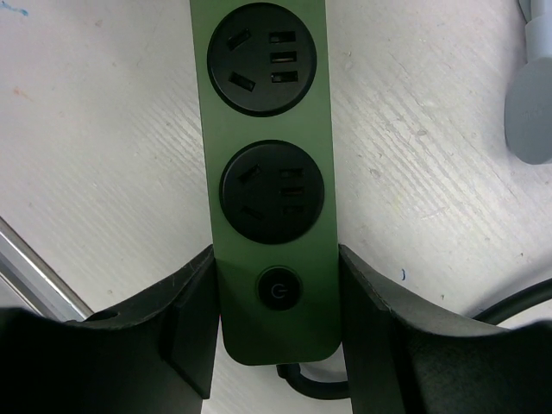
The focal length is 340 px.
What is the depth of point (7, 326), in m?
0.036
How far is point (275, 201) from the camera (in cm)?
11.6
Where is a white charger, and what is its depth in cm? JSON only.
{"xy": [528, 108], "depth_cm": 12.0}
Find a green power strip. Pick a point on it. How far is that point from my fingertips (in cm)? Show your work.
Where the fingertips would meet: pixel (279, 253), depth ≈ 14.9 cm
Green power strip: pixel (261, 52), depth ≈ 10.9 cm
Forward = object depth - fingertip depth = 10.9 - 14.9 = -4.0 cm
Right of the fingertips ≈ -0.5 cm
Down from the fingertips ≈ -7.0 cm
Distance = sqrt(forward^2 + right^2 + down^2) = sqrt((-4.0)^2 + (-0.5)^2 + (-7.0)^2) = 8.1 cm
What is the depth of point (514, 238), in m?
0.141
